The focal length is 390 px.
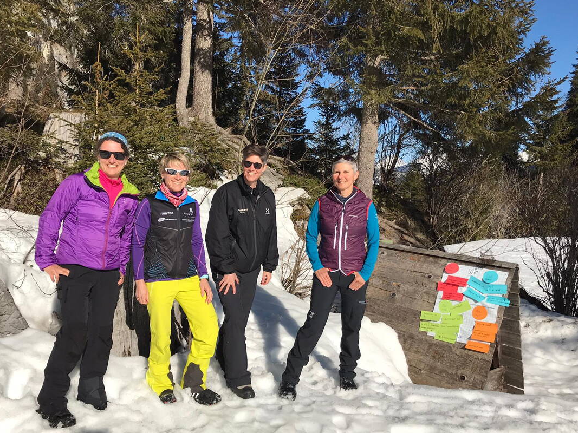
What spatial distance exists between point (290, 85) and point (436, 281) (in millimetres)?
10905

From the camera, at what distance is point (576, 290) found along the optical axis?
6.99 m

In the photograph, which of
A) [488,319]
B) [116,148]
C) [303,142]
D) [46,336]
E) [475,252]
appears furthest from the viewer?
[303,142]

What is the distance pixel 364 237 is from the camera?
3.30 meters

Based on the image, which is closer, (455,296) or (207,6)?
(455,296)

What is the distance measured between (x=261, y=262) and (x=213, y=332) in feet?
2.11

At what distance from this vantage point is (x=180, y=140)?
26.2 feet

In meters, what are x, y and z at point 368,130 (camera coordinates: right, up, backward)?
(2.62, 2.84, -13.05)

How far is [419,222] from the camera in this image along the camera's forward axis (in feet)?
53.3

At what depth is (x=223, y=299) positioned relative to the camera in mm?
2972

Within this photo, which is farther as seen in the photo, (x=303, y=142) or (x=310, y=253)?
(x=303, y=142)

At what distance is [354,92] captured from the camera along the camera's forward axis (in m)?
11.5

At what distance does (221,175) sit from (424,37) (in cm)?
684

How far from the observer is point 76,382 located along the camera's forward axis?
9.25ft

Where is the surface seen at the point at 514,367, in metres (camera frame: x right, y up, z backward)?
(2.45, -1.64, -4.33)

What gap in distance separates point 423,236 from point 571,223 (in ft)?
28.7

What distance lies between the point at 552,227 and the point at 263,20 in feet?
30.2

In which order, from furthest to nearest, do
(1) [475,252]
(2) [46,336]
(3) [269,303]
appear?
(1) [475,252]
(3) [269,303]
(2) [46,336]

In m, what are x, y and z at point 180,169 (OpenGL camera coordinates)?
(-0.79, 0.34, -2.82)

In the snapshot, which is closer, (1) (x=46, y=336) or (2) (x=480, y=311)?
(1) (x=46, y=336)

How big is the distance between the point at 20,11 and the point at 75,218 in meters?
7.24

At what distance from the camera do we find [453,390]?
3.56 meters

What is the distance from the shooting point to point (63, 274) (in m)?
2.41
